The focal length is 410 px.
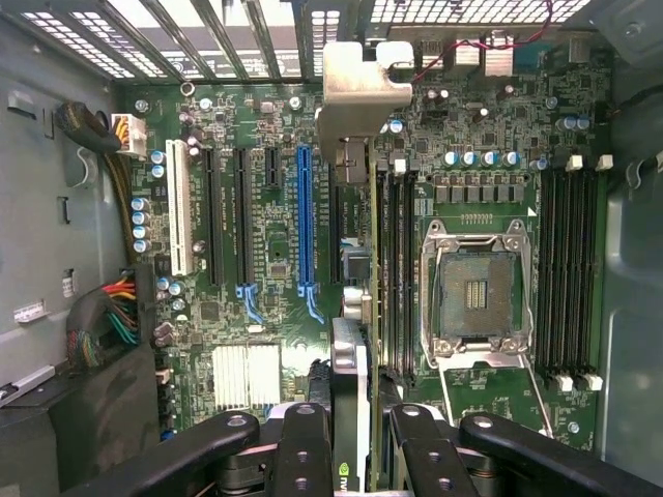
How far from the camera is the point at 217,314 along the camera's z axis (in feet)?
0.91

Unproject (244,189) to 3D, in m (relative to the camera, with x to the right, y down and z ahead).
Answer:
(-0.056, -0.042, 0.269)

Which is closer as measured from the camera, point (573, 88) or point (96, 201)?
point (96, 201)

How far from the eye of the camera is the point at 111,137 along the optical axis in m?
0.23

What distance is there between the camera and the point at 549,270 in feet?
0.92

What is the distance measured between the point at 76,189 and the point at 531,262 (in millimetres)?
288

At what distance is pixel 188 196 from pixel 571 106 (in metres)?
0.26

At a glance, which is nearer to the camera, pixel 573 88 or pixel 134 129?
pixel 134 129

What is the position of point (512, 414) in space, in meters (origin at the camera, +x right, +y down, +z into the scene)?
(0.131, 0.116, 0.291)

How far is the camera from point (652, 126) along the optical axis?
0.24 meters

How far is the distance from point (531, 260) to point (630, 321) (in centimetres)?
7.1

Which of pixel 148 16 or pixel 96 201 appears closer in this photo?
pixel 148 16

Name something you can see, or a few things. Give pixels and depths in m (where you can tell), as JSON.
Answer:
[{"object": "open CPU socket", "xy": [479, 295], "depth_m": 0.280}, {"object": "gpu", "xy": [350, 363]}, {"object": "motherboard", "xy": [269, 260], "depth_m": 0.276}]

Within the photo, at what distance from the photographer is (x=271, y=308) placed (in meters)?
0.28

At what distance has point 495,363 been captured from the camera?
10.78 inches

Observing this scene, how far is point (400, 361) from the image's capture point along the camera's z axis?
0.28 metres

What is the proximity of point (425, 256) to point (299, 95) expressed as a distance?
0.444ft

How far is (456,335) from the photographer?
0.923ft
